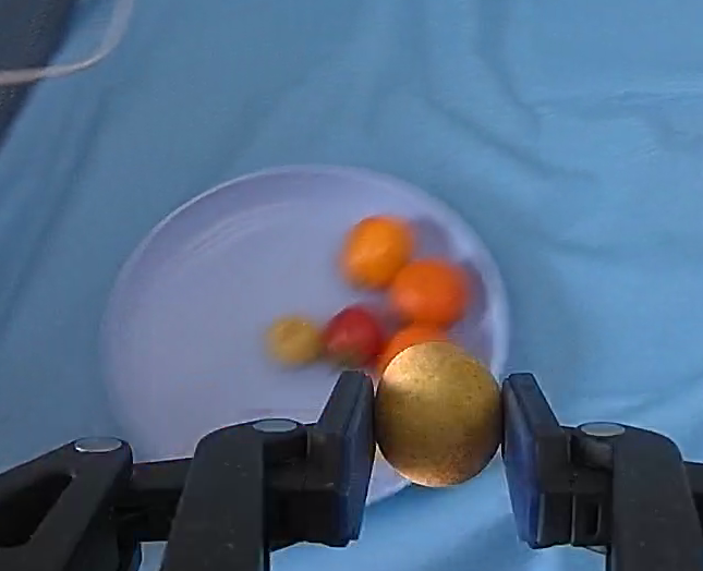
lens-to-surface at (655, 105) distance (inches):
19.4
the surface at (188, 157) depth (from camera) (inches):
19.0
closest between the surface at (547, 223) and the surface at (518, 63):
surface at (547, 223)
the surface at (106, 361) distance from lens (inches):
14.8
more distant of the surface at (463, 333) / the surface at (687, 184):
surface at (687, 184)
